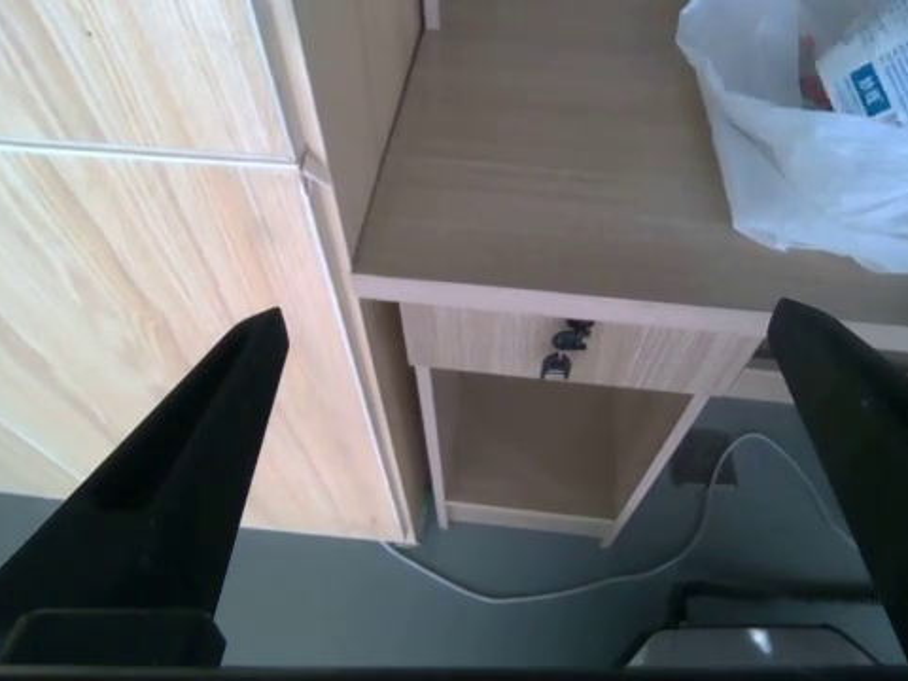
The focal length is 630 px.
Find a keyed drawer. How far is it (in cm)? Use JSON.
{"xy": [653, 358], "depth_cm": 50.5}
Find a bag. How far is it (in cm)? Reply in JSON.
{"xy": [855, 188], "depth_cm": 39.1}
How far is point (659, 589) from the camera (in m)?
0.97
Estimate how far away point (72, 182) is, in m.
0.38
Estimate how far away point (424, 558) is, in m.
1.00
